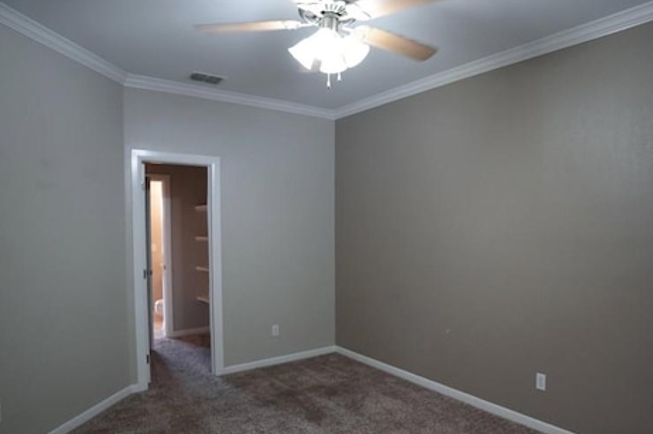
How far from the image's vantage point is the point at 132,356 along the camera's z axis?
3.96 metres

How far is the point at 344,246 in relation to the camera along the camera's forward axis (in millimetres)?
4901

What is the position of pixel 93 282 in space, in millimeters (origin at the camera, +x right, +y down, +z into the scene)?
(-1736, 500, 3555)

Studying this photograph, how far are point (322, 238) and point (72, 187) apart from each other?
2.41 meters

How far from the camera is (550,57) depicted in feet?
9.80

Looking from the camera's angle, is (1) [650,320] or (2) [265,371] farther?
(2) [265,371]

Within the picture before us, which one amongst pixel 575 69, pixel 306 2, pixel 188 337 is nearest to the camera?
pixel 306 2

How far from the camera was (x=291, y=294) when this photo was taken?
4.77 m

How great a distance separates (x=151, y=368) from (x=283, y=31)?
11.5 ft

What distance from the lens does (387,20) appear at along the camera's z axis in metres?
2.80

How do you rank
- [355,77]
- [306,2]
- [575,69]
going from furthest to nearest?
1. [355,77]
2. [575,69]
3. [306,2]

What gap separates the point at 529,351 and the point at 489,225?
965mm

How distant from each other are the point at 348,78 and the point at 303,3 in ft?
5.82

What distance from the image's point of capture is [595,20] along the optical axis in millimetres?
2666

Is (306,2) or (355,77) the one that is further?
(355,77)

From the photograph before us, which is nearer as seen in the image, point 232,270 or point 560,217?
point 560,217

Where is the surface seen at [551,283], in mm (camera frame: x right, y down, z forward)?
(1537, 452, 2924)

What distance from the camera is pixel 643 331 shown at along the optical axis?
245cm

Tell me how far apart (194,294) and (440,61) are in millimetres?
4455

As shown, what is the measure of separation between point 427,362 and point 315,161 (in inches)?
94.4

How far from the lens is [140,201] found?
158 inches

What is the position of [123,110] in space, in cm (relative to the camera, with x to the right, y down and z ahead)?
(-166, -86, 398)

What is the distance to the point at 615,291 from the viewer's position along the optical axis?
2.59 metres
